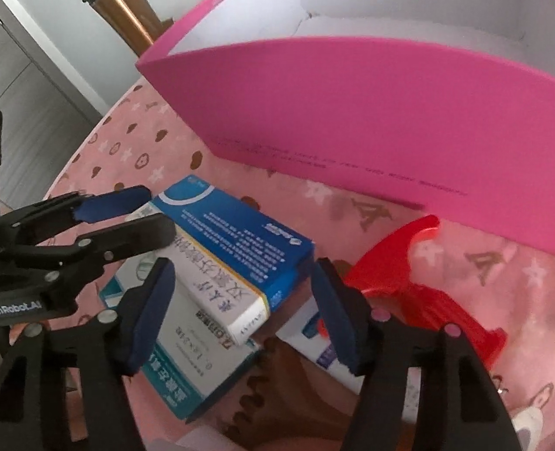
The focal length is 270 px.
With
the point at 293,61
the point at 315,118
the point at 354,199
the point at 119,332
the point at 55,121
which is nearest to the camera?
the point at 119,332

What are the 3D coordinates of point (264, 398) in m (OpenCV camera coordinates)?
(-0.003, 0.083, 0.108)

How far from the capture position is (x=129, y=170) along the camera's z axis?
25.5 cm

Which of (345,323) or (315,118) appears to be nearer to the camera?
(345,323)

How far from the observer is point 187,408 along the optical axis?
0.375 ft

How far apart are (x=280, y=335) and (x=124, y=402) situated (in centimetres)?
9.7

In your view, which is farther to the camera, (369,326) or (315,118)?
(315,118)

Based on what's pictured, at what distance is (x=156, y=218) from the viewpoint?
128 mm

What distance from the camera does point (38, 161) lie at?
89.8 cm

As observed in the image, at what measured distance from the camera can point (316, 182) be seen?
175mm

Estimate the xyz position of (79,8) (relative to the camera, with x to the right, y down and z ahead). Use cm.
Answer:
(-59.6, -66.5, 44.1)

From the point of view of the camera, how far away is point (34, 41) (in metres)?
0.60

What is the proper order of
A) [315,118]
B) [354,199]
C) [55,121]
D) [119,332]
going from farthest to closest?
[55,121], [354,199], [315,118], [119,332]

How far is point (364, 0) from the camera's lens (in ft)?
0.70

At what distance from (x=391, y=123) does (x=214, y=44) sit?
6.65 inches

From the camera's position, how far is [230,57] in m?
0.10

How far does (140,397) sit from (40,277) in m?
0.12

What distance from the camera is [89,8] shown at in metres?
0.44

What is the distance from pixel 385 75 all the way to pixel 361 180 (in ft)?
0.25

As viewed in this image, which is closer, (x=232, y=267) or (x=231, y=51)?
(x=231, y=51)

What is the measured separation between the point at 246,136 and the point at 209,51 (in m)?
0.07

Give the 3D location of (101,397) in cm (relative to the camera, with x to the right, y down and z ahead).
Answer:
(-3.8, 4.1, 4.2)

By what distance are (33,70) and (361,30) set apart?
1383mm
